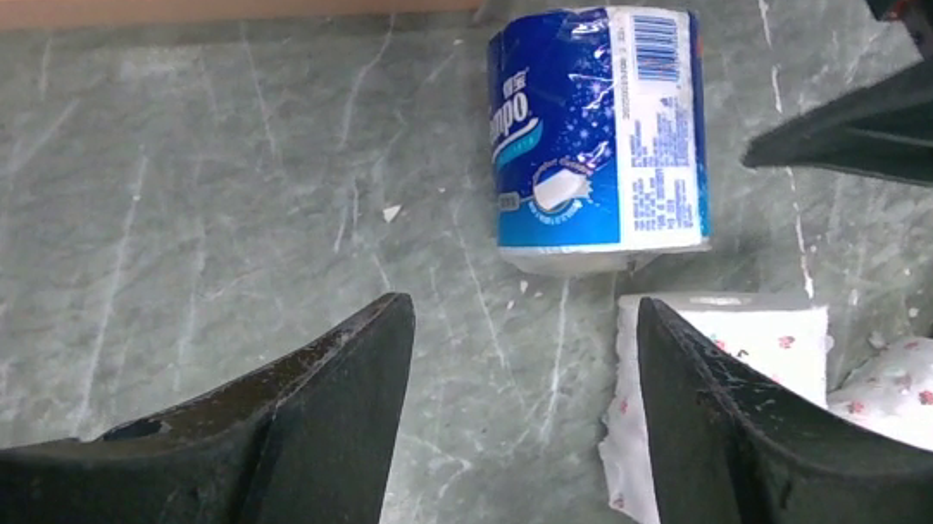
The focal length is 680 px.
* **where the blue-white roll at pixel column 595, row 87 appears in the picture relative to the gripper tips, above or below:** Above
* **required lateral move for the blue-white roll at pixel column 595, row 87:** Right
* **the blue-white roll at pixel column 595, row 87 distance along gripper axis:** 0.155 m
